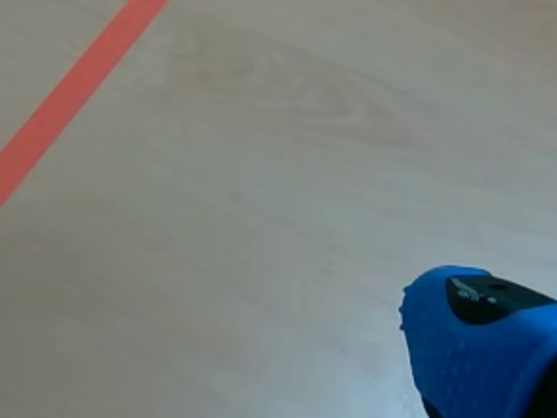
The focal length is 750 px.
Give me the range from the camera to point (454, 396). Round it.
10 cm.
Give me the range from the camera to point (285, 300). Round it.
33 cm.
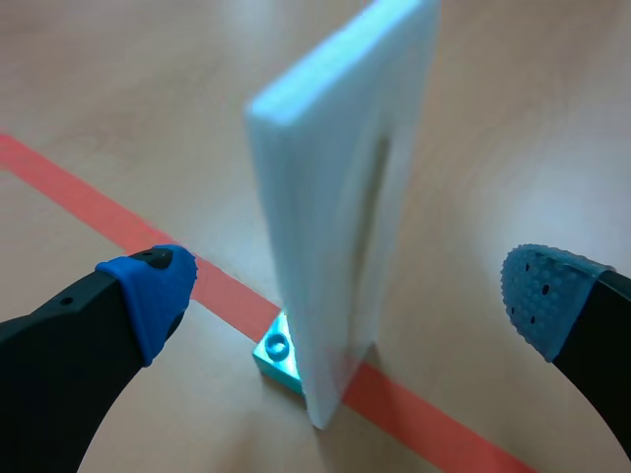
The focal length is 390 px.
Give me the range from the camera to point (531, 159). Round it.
24 cm.
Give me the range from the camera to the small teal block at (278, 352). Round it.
15 cm.
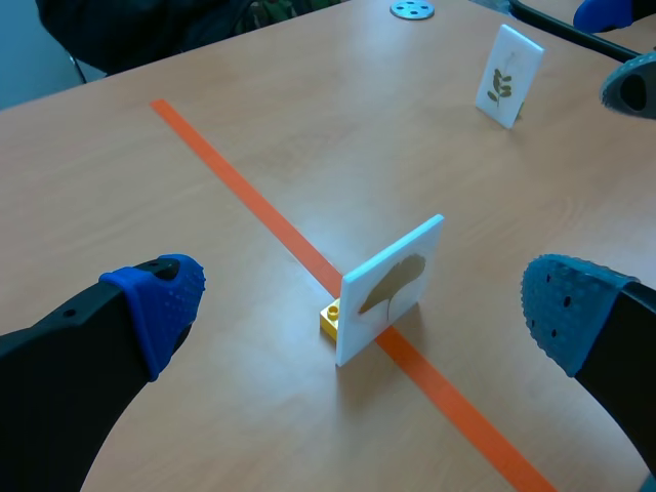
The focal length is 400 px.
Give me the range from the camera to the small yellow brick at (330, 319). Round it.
30 cm.
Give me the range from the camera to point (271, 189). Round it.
41 cm.
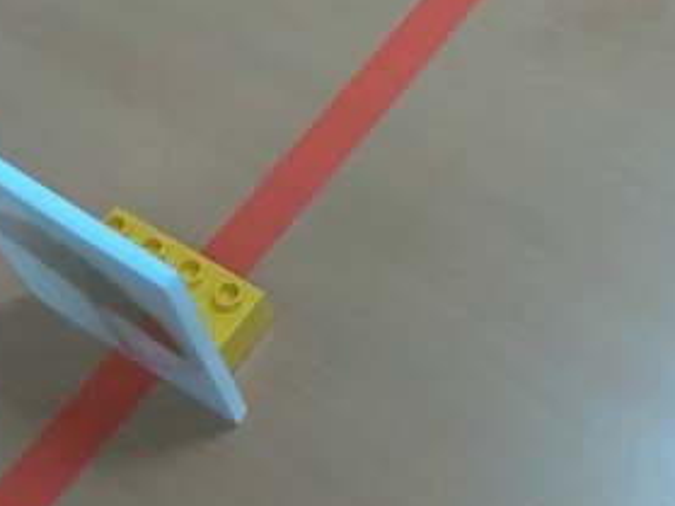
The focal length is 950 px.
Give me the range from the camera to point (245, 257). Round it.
34 cm.
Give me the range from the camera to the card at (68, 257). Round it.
26 cm.
